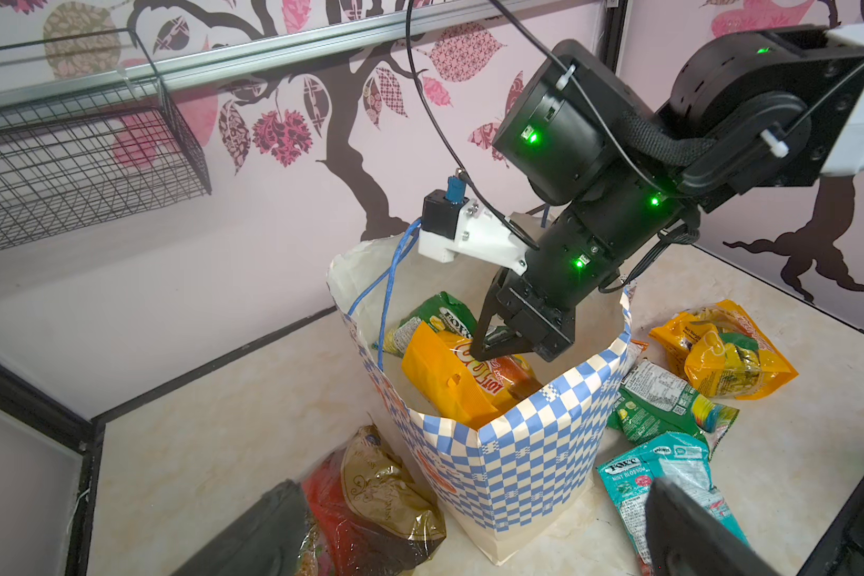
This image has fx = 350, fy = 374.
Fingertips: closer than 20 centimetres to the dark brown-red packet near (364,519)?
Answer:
No
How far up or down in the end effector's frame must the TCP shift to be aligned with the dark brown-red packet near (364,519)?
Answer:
Down by 28.6 centimetres
